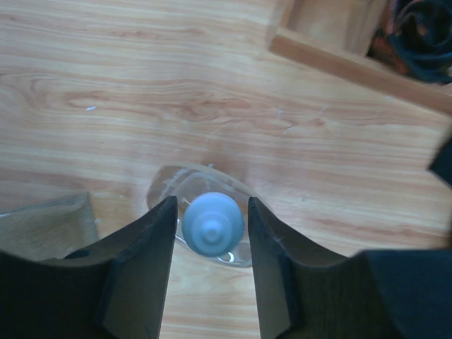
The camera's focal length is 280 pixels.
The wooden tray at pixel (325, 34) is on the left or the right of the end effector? right
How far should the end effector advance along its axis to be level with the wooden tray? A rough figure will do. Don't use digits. twenty-three centimetres
